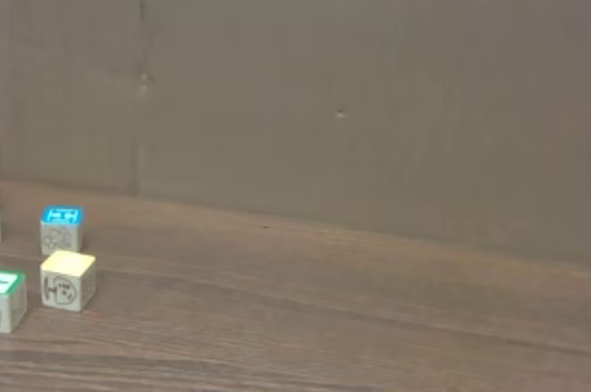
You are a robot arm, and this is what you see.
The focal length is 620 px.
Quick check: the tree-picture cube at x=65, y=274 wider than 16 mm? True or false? True.
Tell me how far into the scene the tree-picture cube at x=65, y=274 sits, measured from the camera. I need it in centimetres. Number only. 43.2
